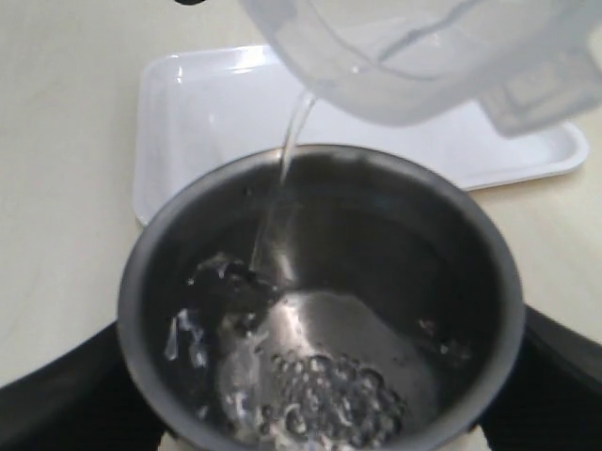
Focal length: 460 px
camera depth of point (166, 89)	34 centimetres
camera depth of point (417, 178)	10 centimetres
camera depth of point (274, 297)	12 centimetres
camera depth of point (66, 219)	25 centimetres
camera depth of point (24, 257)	23 centimetres
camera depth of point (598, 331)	20 centimetres
